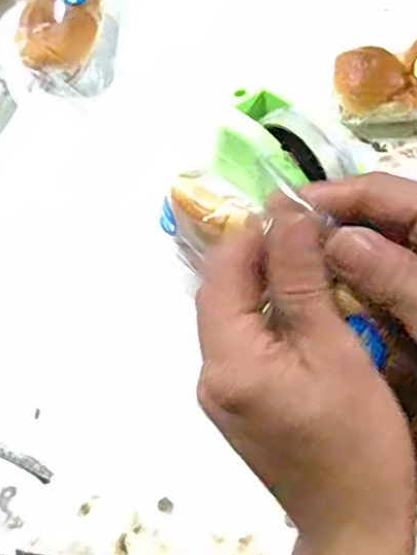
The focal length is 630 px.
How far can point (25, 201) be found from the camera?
0.558 meters

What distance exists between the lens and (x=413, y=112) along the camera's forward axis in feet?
1.834

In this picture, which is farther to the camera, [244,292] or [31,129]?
[31,129]

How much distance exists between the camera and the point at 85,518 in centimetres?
41.5

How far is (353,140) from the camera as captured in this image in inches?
23.01

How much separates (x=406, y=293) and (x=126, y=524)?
0.899ft

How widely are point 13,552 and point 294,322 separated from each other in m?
0.280

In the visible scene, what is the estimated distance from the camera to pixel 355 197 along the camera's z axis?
236mm

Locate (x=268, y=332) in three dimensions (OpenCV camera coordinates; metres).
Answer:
(0.021, 0.019, 0.220)

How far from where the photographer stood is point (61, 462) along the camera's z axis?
1.421ft

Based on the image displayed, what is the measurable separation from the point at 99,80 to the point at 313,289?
0.443 m

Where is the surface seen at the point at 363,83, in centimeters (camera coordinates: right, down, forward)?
(13.9, -17.4, 55.9)

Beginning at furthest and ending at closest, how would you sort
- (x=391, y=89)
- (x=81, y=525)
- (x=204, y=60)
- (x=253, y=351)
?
1. (x=204, y=60)
2. (x=391, y=89)
3. (x=81, y=525)
4. (x=253, y=351)

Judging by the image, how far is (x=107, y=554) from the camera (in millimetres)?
401

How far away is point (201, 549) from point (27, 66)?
43.8cm

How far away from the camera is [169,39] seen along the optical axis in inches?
25.61

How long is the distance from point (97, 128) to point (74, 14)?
0.107 metres

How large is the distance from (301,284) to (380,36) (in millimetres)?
514

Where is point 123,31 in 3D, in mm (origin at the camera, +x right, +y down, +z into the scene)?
(-87, -253, 643)

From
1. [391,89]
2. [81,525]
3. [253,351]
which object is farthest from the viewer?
[391,89]

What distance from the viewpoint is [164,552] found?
404 mm

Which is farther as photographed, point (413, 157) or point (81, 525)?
point (413, 157)

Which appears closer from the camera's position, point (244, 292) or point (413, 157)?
point (244, 292)
